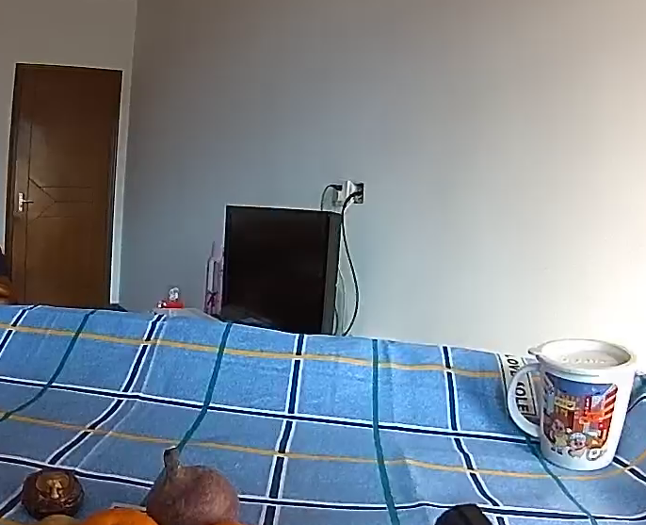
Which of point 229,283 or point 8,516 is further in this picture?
point 229,283

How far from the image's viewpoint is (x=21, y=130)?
4.013m

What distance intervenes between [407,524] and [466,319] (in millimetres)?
1287

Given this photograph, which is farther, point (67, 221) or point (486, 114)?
point (67, 221)

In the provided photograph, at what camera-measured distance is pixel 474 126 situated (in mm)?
1554

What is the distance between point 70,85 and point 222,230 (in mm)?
2362

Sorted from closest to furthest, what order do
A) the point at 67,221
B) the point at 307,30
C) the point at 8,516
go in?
the point at 8,516, the point at 307,30, the point at 67,221

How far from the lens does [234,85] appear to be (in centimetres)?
282.9

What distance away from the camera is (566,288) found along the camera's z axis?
4.286 feet

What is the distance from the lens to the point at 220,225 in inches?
114.93

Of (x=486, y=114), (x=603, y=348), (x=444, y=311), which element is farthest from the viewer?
(x=444, y=311)

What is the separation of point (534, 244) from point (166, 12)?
333.3cm

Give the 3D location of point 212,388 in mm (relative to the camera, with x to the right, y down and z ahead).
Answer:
(-102, 118, 526)

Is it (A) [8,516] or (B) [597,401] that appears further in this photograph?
(B) [597,401]

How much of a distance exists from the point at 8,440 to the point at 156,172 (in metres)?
3.609

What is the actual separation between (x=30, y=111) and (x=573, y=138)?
405.6 cm

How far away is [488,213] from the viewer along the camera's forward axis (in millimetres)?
1522

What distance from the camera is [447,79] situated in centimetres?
163.1

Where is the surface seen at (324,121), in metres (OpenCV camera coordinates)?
(0.020, -0.536, 2.169)

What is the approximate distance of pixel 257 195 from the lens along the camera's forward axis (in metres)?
2.590

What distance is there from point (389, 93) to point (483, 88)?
40.7cm

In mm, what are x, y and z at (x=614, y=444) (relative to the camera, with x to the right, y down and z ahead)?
(270, 148, 456)

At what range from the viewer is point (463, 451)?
47.5cm
